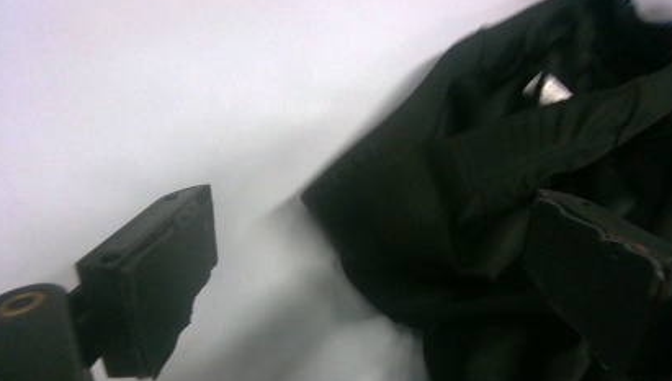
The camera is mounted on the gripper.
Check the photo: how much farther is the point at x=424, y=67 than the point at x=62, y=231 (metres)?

0.076 m

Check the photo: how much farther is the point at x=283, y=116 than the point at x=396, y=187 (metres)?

0.029 m

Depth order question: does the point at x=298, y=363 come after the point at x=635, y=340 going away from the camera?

yes

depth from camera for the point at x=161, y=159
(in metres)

0.146 m

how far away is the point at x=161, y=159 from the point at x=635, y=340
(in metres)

0.155 m

